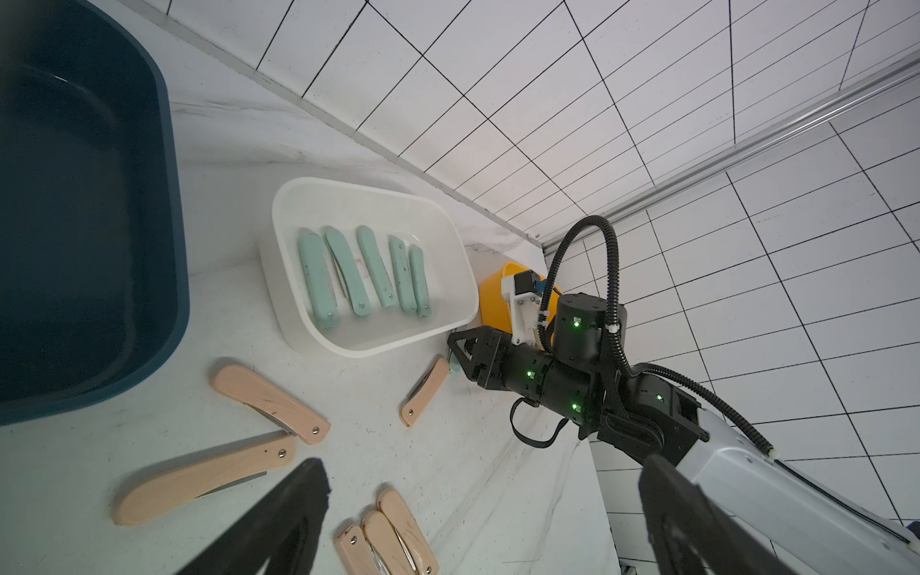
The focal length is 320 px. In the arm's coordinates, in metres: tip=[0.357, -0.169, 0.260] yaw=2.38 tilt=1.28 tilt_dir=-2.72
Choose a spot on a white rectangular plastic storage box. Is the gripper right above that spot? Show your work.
White rectangular plastic storage box: at (314, 202)
Where the gripper would land: (200, 507)
Gap right in the image ≈ -0.015 m, ignoring height (the point only appears right of the landing spot because of the viewpoint)
Gap up in the image ≈ 0.244 m
Image right, in the arm's axes = (cos(yaw), sin(yaw)) = (cos(2.38), sin(2.38)) = (-0.724, 0.690)
Image up, in the arm's axes = (-sin(yaw), cos(yaw)) = (-0.690, -0.724)
Move = gap right × image right + gap up × image up = -0.015 × (-0.724, 0.690) + 0.244 × (-0.690, -0.724) = (-0.157, -0.187) m
New position = tip + move = (0.357, -0.169) + (-0.157, -0.187) = (0.200, -0.356) m
Length of the move = √((-0.157)² + (-0.187)²) = 0.244 m
Lined up (within 0.02 m)? 0.244 ≥ 0.02, so no
